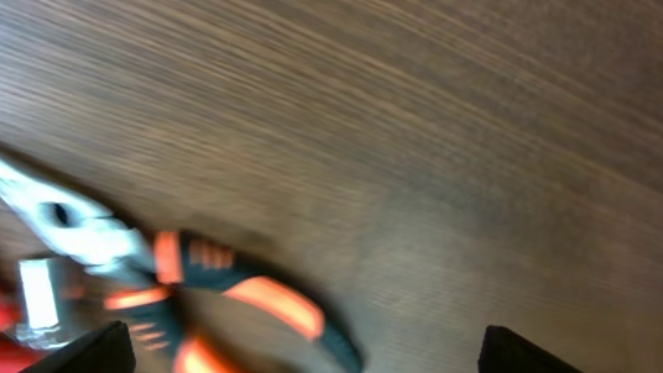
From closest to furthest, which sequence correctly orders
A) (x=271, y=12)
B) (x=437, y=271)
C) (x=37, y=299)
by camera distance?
1. (x=37, y=299)
2. (x=271, y=12)
3. (x=437, y=271)

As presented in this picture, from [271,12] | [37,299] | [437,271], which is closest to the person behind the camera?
[37,299]

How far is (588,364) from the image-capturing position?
202 mm

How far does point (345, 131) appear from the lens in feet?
0.524

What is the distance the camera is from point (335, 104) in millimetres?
158

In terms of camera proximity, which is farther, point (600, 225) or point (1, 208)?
point (600, 225)

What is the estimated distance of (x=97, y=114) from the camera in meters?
0.136

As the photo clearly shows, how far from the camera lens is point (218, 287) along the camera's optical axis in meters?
0.141

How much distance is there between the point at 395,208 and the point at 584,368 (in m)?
0.132

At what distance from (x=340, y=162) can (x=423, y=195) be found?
39mm

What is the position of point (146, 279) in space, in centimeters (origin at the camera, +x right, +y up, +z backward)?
(-6.4, -3.2, -13.4)

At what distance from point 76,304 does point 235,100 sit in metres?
0.092

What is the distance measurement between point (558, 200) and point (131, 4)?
0.634ft

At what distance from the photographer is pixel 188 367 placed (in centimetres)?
14.0

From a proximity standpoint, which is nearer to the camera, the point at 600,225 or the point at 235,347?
the point at 235,347

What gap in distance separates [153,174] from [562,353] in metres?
0.203

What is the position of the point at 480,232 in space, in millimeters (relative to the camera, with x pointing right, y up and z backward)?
(65, -20, -179)

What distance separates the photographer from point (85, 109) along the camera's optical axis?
0.443 feet

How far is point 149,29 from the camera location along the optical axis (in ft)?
0.453

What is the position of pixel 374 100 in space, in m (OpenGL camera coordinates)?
(0.017, 0.034, -0.161)

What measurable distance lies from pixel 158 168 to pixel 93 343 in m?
0.079

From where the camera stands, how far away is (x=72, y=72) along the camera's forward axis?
13.3cm

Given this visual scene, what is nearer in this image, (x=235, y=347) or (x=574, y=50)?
(x=235, y=347)
